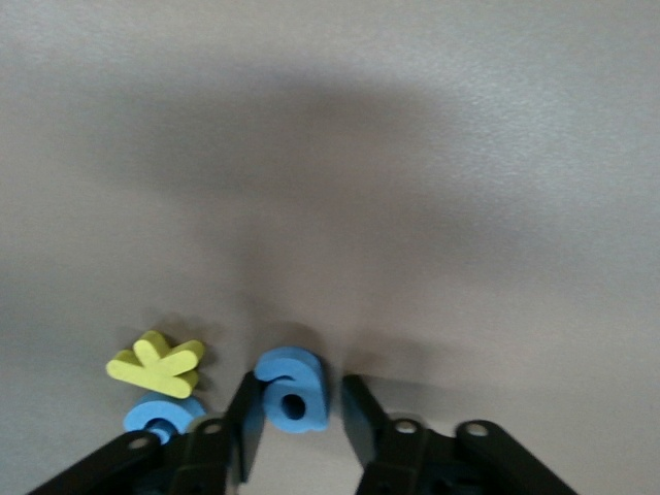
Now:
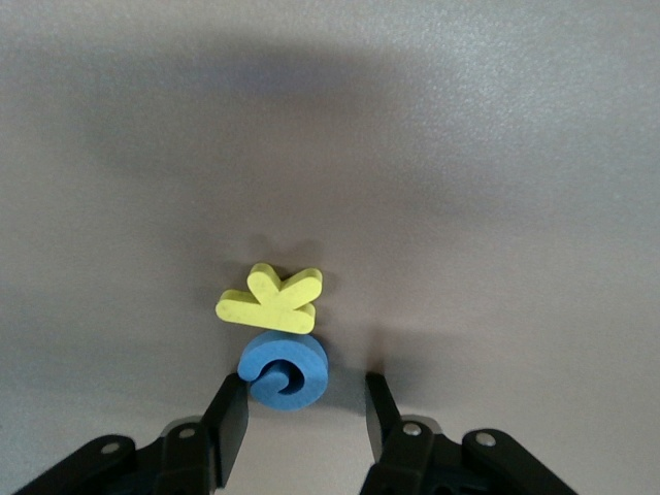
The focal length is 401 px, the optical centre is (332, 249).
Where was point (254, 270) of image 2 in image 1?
[142, 337]
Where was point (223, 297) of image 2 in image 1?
[115, 357]
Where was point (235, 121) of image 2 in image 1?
[134, 212]
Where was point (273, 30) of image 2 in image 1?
[167, 145]
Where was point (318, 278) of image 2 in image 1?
[194, 352]
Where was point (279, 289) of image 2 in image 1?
[161, 357]
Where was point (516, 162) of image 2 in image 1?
[371, 273]
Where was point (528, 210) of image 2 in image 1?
[383, 315]
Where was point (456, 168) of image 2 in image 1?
[318, 272]
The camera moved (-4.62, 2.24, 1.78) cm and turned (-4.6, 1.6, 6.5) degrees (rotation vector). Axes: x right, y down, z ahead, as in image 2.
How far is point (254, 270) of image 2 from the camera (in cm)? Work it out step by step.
In image 1: (142, 337)
Lens distortion: small
Without the rotation = (142, 337) rotated by (4.6, -1.6, -6.5) degrees = (141, 326)
Parallax in x = 141 - 254 = -113 px
Pixels from centre = 141 - 332 = -191 px
Depth = (focal length * move right - pixels from centre * move ahead) / parallax = (401 * (-4.62) - (-191) * 1.78) / (-113) = (-1852.62 - (-339.98)) / (-113) = -1512.64 / (-113) = 13.4 cm
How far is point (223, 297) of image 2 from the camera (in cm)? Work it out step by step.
In image 1: (115, 357)
Lens distortion: small
Without the rotation = (115, 357) rotated by (4.6, -1.6, -6.5) degrees = (117, 349)
Parallax in x = 117 - 223 = -106 px
Pixels from centre = 117 - 332 = -215 px
Depth = (focal length * move right - pixels from centre * move ahead) / parallax = (401 * (-4.62) - (-215) * 1.78) / (-106) = (-1852.62 - (-382.7)) / (-106) = -1469.92 / (-106) = 13.9 cm
